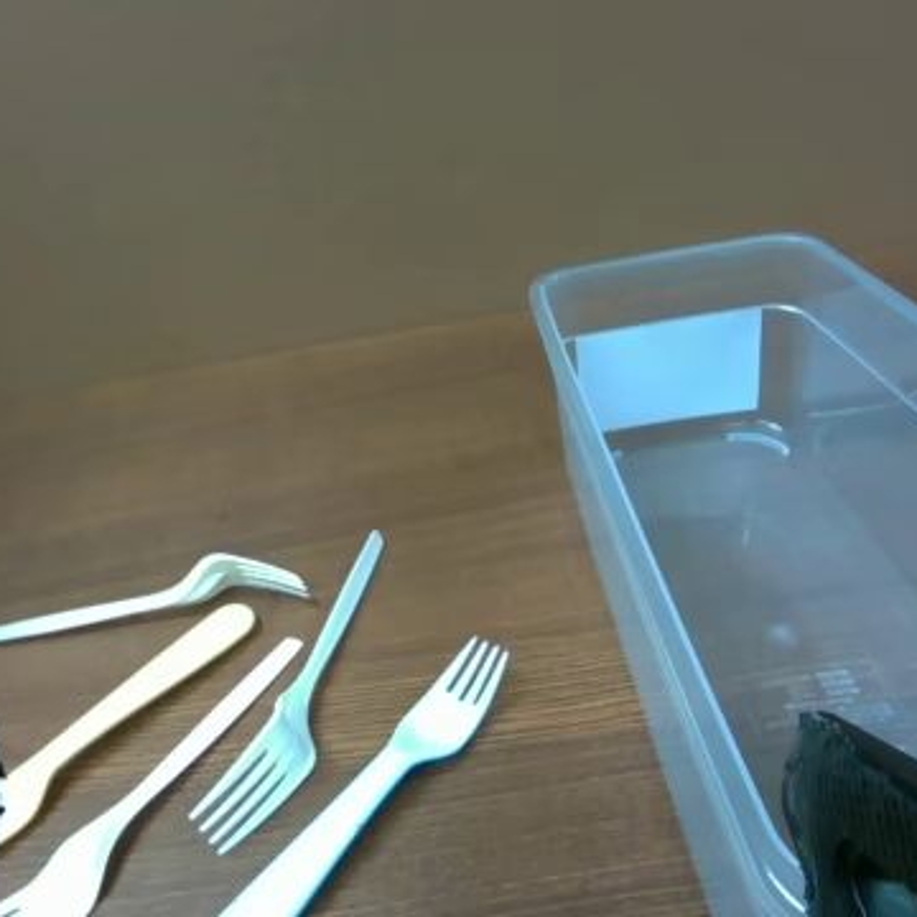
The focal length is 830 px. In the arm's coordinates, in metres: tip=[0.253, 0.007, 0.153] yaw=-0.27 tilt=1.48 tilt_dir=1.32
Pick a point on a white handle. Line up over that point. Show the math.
White handle: at (217, 635)
Where the gripper would land: below the picture
Offset right in the picture ≈ -0.109 m
Offset up in the picture ≈ 0.206 m
Picture right, in the arm's axes = (cos(yaw), sin(yaw)) = (cos(-0.27), sin(-0.27)) = (0.964, -0.267)
Picture up, in the arm's axes = (-sin(yaw), cos(yaw)) = (0.267, 0.964)
Move = offset right × picture right + offset up × picture up = -0.109 × (0.964, -0.267) + 0.206 × (0.267, 0.964) = (-0.050, 0.228) m
Target = tip + move = (0.253, 0.007) + (-0.050, 0.228) = (0.203, 0.235) m
Length of the move = √((-0.050)² + 0.228²) = 0.233 m
Lined up to begin with (within 0.02 m)? 0.233 ≥ 0.02, so no
